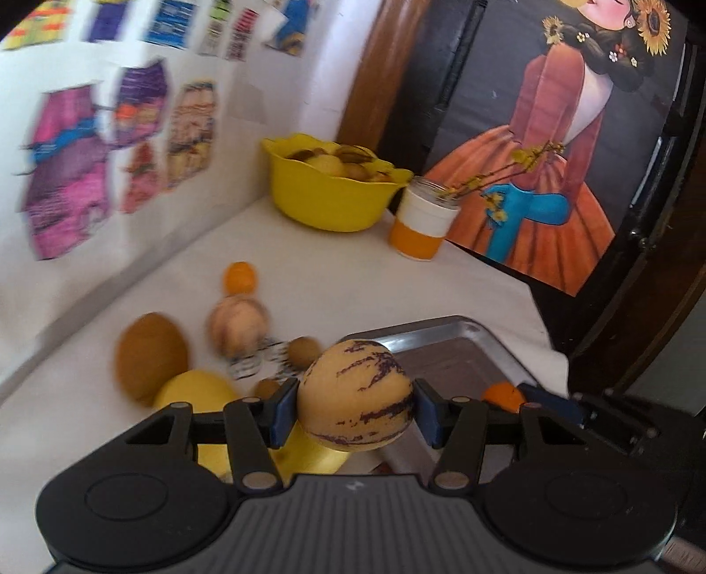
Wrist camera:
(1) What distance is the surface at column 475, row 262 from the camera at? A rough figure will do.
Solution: I'd say 54 centimetres.
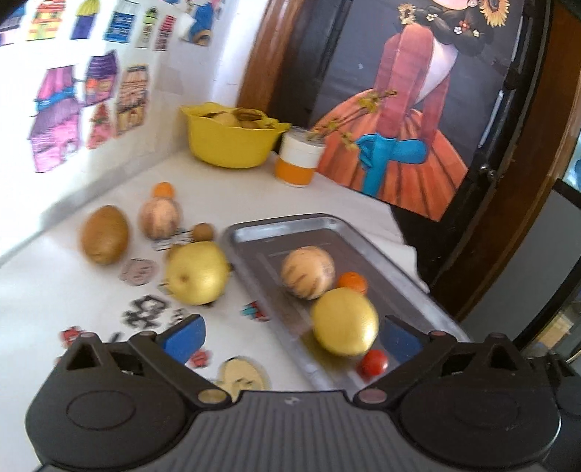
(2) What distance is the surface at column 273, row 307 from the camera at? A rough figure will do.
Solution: I'd say 24 centimetres.
